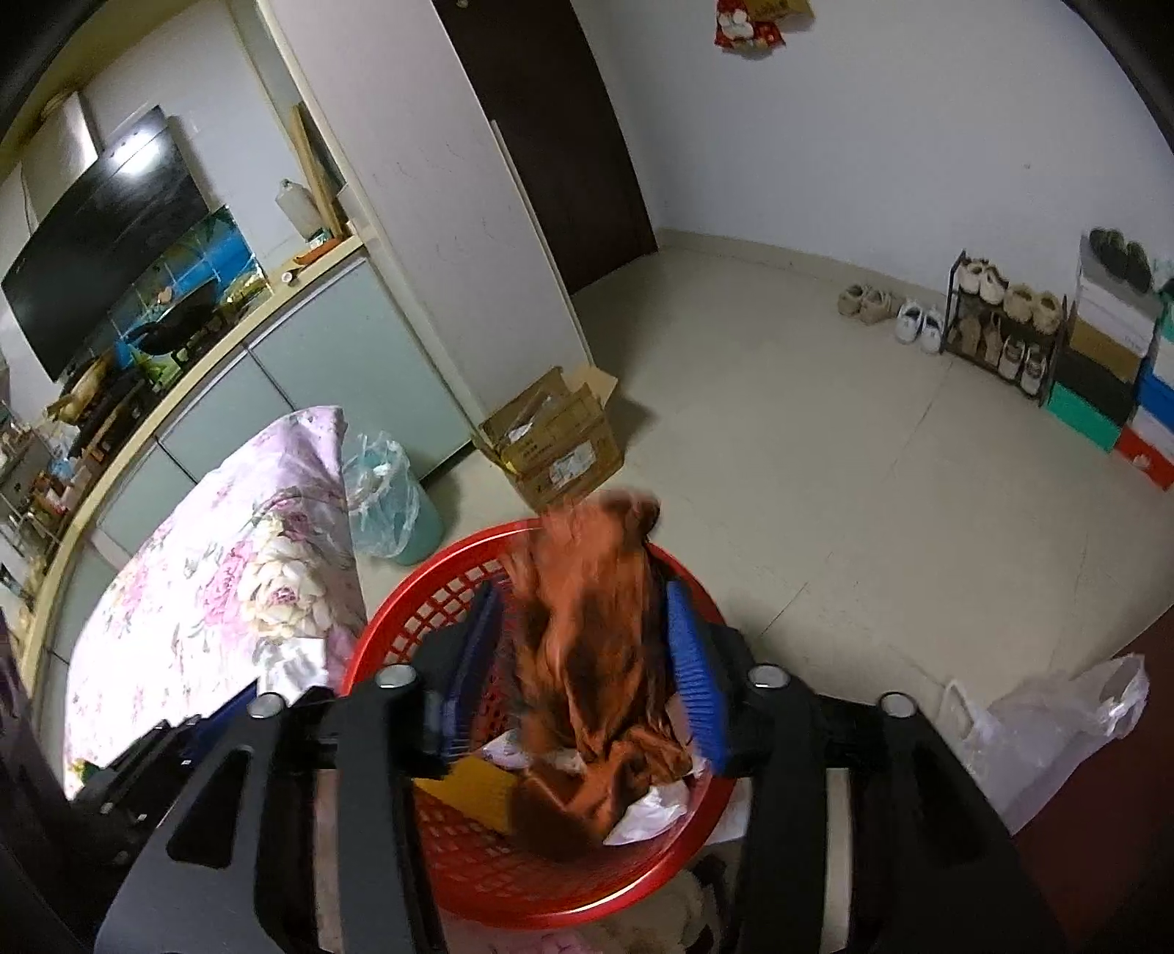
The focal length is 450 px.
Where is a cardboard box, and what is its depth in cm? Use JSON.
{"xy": [552, 439], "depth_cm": 101.4}
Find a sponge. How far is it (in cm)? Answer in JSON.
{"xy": [475, 787], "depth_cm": 21.0}
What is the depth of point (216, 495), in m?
0.40
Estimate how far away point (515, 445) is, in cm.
102.6
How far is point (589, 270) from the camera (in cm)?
200.8
